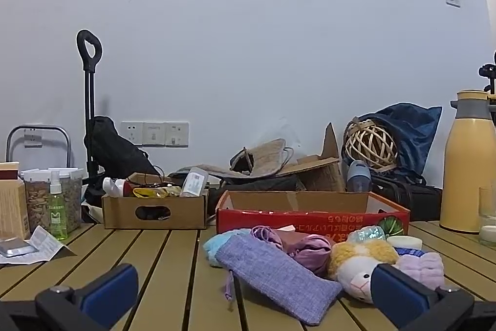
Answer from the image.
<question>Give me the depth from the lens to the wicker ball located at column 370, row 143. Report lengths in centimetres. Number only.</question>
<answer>122.0</answer>
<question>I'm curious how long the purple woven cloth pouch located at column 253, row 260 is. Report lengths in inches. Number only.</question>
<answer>5.3</answer>
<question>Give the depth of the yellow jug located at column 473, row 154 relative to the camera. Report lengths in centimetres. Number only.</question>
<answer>66.9</answer>
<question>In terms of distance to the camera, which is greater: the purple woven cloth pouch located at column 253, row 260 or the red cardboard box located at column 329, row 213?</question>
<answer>red cardboard box</answer>
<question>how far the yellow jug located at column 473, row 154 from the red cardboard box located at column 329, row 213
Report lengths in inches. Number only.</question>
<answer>14.4</answer>
